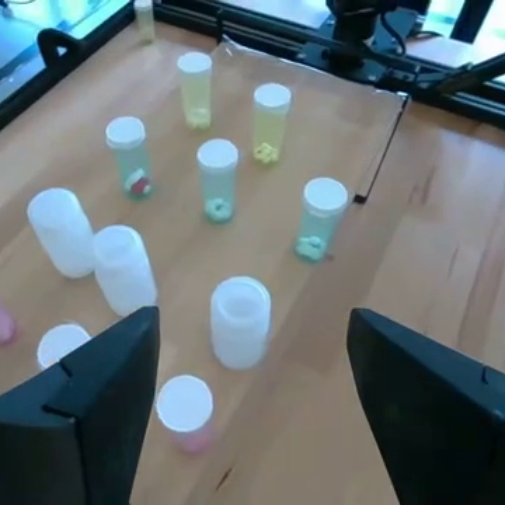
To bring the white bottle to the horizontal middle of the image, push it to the right.
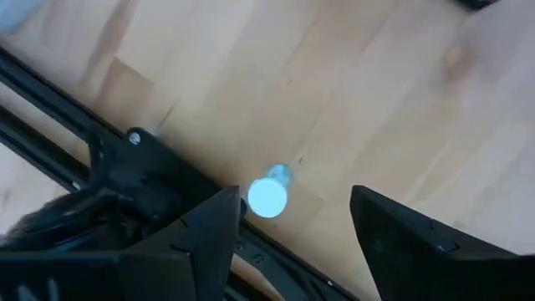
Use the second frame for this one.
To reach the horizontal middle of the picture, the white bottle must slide right.
